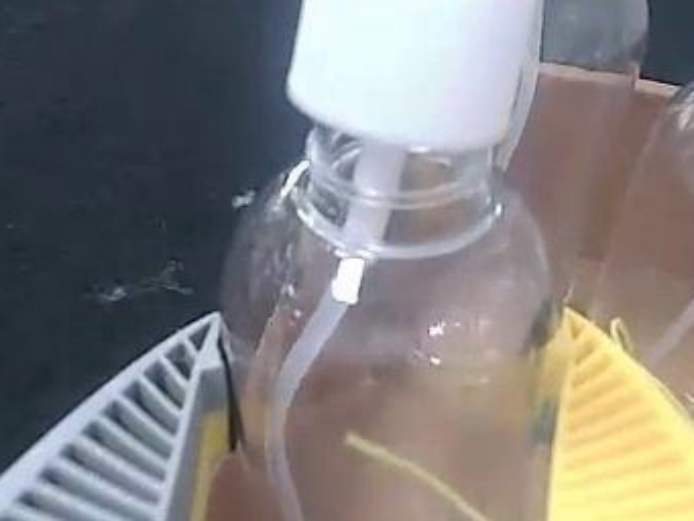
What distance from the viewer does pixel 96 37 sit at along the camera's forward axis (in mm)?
296

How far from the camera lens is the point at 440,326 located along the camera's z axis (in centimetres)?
9.8

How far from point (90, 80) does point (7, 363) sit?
0.339 feet

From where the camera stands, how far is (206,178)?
0.835ft

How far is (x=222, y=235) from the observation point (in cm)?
24.0

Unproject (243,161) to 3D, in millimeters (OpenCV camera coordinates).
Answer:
(-29, -28, 260)

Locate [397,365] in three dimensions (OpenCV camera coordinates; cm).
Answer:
(0.5, 1.1, 9.9)

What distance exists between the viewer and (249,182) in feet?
0.833

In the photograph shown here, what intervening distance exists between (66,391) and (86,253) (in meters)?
0.041

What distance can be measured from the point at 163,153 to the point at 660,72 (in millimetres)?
160

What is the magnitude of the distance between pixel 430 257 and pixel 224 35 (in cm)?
22.1

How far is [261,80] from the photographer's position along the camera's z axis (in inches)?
11.16

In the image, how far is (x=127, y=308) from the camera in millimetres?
224

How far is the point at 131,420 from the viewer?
3.93 inches

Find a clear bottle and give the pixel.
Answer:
(395, 438)

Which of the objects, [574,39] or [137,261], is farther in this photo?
[137,261]
